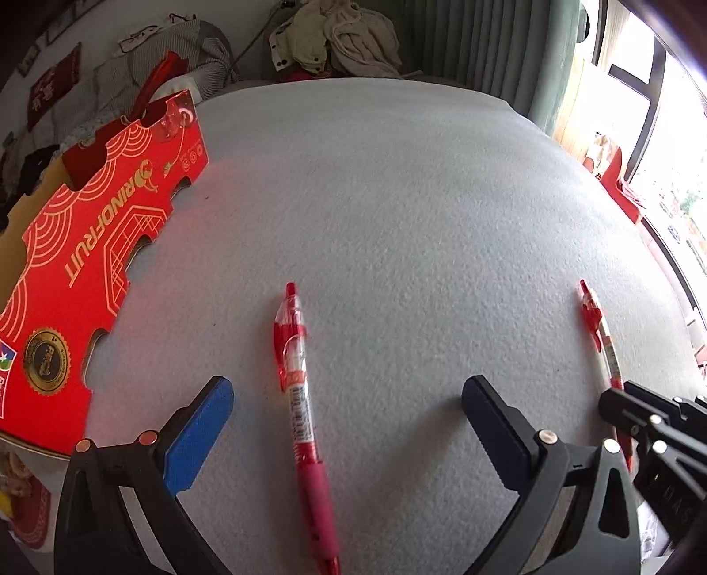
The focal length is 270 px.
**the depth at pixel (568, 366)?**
9.6 centimetres

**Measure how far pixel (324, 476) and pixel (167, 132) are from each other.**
24.8 centimetres

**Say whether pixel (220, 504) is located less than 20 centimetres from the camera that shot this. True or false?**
true

